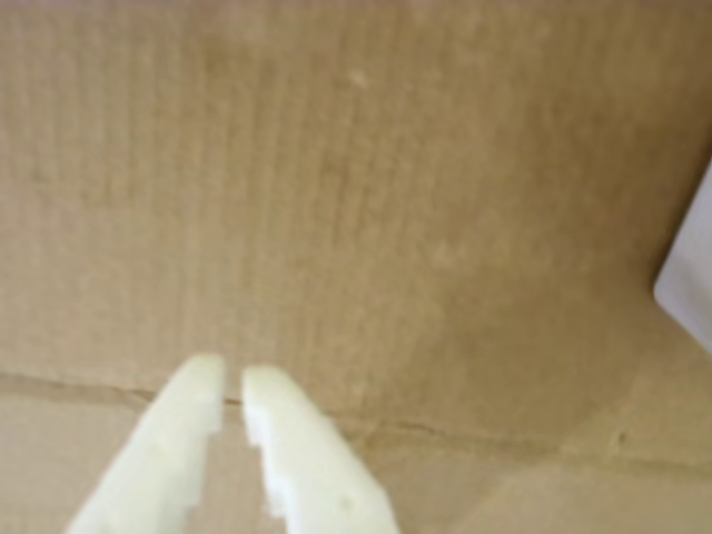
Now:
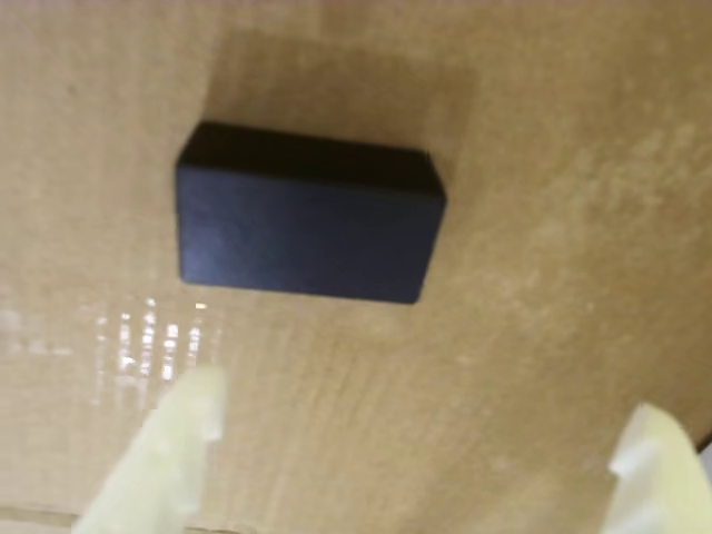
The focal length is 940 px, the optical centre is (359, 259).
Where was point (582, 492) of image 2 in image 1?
[557, 303]
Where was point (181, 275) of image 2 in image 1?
out of view
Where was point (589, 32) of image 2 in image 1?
out of view
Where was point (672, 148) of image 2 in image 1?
out of view
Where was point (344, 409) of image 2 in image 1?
[242, 172]
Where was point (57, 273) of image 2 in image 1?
out of view
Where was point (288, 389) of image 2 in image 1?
[173, 144]
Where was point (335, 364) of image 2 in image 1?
[216, 98]
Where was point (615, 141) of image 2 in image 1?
out of view
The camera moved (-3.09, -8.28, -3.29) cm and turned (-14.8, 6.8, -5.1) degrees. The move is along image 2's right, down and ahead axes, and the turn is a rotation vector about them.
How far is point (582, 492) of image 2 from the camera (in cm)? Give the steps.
In image 1: (557, 303)
Lens distortion: small
Without the rotation = (557, 303) rotated by (14.8, -6.8, 5.1) degrees = (451, 71)
Disparity in y = 71 - 492 = -421 px
Pixels from centre = 71 - 259 = -188 px
Depth = (focal length · move down - pixels from centre · move ahead) / disparity = (940 · (-8.28) - (-188) · (-3.29)) / (-421) = (-7783.2 - 618.52) / (-421) = -8401.72 / (-421) = 20.0 cm
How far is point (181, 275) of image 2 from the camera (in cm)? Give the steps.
In image 1: out of view, so can't triangulate
Depth ≈ 12.8 cm
